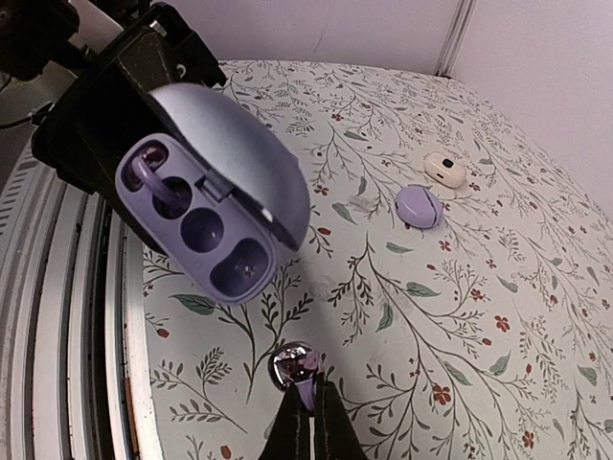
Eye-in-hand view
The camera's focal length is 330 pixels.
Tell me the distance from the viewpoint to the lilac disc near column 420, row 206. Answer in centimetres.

approx. 30 centimetres

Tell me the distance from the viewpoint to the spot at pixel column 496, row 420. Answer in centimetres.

approx. 18 centimetres

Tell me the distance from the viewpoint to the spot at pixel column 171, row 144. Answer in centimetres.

approx. 9 centimetres

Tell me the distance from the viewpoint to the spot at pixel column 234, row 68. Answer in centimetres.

approx. 51 centimetres

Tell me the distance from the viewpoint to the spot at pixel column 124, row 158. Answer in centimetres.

approx. 9 centimetres

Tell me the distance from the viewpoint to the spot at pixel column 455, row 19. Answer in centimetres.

approx. 65 centimetres

